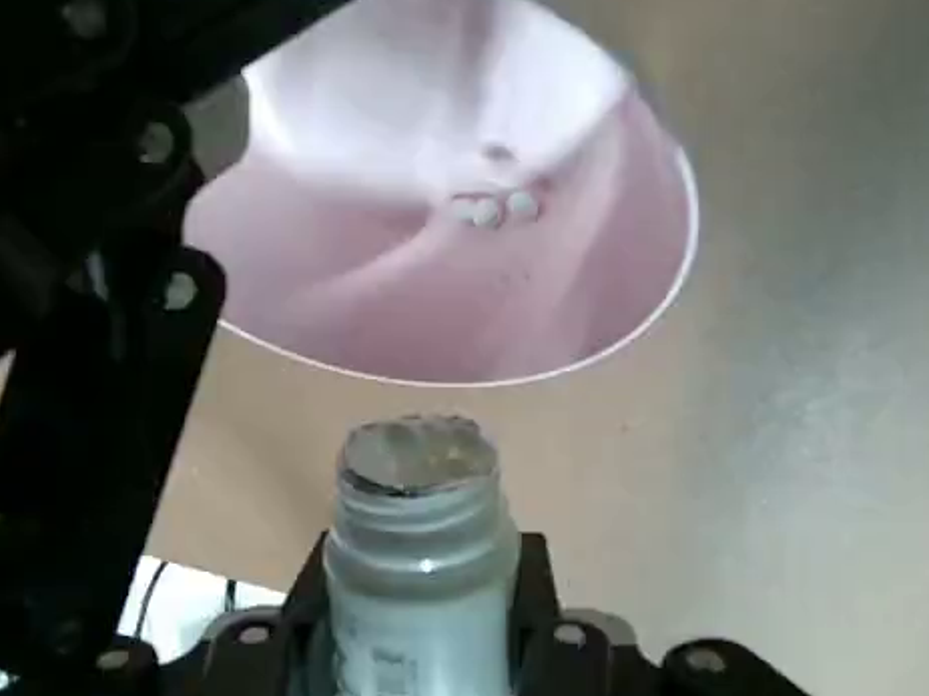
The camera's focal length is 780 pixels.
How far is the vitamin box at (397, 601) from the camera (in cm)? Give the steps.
Real size ≈ 2.8 cm
Endpoints: (330, 601), (512, 601)
Size in the image = 512 − 330 = 182 px
Depth = focal length × real size ÷ size in the image = 780 × 2.8 ÷ 182 = 12.0 cm
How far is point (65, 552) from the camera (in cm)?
10.4
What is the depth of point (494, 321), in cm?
22.5
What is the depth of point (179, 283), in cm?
10.8
